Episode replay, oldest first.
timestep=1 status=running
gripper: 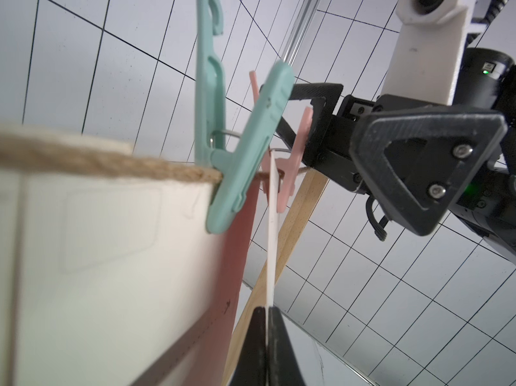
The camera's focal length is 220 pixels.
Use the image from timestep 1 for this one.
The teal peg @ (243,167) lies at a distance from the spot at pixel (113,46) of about 32.0 cm.
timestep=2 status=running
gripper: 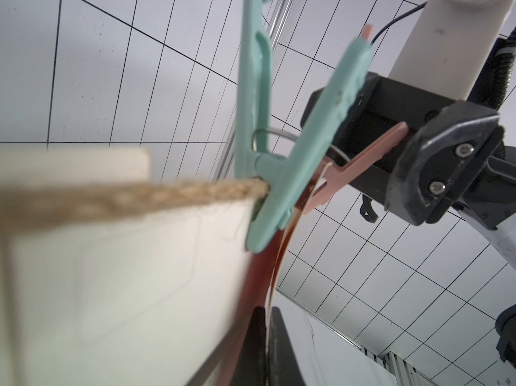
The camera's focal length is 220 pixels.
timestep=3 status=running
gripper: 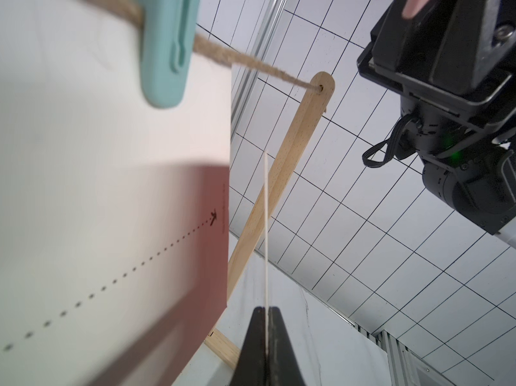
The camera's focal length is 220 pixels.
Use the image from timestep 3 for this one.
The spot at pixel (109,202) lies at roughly 5.9 cm from the camera.
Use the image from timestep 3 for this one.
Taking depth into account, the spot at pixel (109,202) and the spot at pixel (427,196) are 63.6 cm apart.
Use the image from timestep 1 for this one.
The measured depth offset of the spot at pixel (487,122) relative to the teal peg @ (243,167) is 2.6 cm.
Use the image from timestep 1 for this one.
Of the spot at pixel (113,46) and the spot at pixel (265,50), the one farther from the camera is the spot at pixel (265,50).
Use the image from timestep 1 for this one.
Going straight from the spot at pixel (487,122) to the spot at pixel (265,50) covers 53.2 cm.
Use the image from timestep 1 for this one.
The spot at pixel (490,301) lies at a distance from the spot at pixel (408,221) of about 61.7 cm.
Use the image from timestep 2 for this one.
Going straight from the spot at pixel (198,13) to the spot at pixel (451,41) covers 37.9 cm.
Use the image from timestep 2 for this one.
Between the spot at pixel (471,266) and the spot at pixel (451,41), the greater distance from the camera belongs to the spot at pixel (471,266).
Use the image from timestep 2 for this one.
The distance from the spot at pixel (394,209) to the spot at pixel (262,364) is 10.0 cm.
